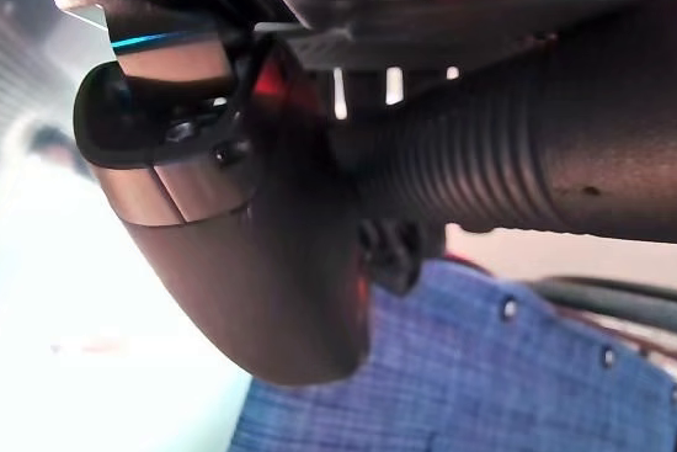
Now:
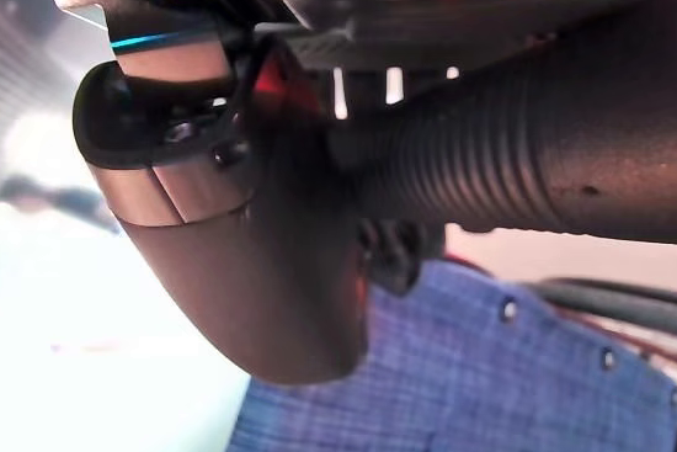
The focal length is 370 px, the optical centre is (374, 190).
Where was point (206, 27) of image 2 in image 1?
on the gripper
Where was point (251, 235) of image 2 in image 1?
[255, 240]
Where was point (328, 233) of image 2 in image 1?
[330, 236]
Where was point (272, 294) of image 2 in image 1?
[275, 298]
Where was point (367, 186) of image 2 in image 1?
[369, 189]
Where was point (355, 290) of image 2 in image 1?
[356, 290]
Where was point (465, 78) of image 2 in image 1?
on the gripper
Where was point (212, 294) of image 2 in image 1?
[215, 298]
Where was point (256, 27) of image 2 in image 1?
on the gripper
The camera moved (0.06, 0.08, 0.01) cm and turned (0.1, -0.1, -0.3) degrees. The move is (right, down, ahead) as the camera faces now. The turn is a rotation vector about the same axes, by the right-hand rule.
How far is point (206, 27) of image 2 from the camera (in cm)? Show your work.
Same point in image 1: it moves with the camera, so can't triangulate
Depth by eye ≈ 5.4 cm
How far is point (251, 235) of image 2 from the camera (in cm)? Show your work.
Same point in image 1: (255, 240)
Lens distortion: small
Corrected for the turn = (255, 240) rotated by (-0.1, 0.1, 0.3) degrees = (255, 240)
Parallax in y = 240 − 235 = 5 px, too small to triangulate
Depth by eye ≈ 6.4 cm
